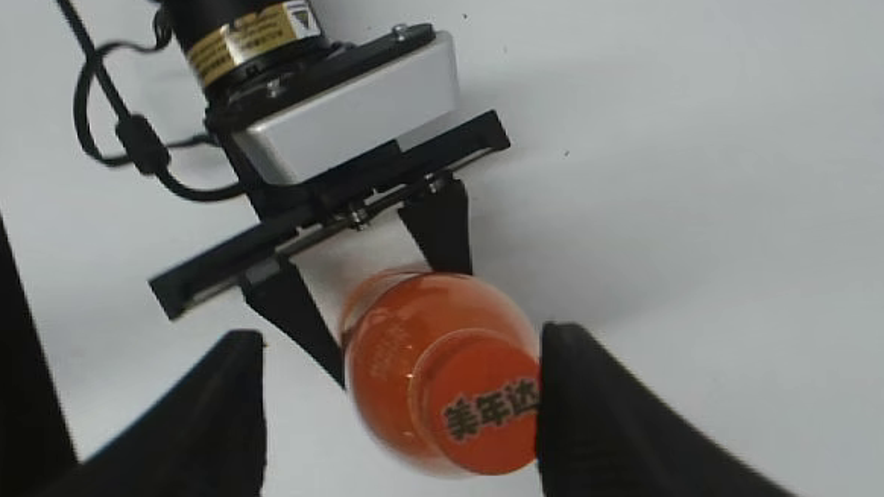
<question>hmm, the cap @ (482, 405)... left of my hand or right?
(1) left
(2) right</question>
<answer>2</answer>
<question>Is the cap @ (482, 405) beyond where the jaws end up after a 1.2 centimetres advance along their pointing direction?
(1) No
(2) Yes</question>
<answer>2</answer>
<question>Need the vertical delta between the gripper's pointing axis and the cap @ (482, 405) in end-effector coordinates.
(1) down 2.6 centimetres
(2) up 2.6 centimetres</question>
<answer>1</answer>
